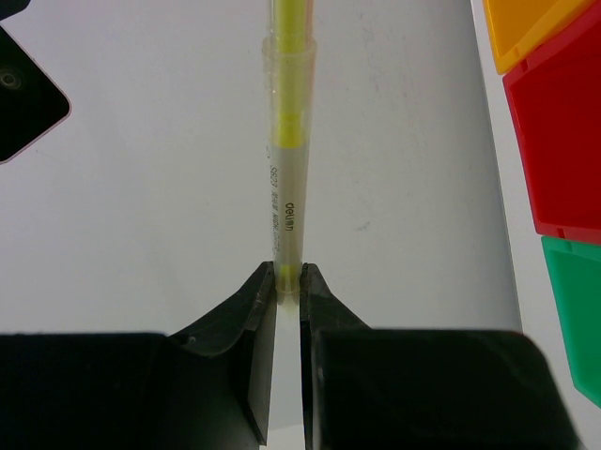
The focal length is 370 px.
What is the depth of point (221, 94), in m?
0.552
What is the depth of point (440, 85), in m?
0.542
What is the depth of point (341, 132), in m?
0.578
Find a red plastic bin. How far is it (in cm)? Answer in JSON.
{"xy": [554, 88], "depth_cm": 25.0}
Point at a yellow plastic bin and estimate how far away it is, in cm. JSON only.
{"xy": [520, 23], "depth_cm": 25.0}
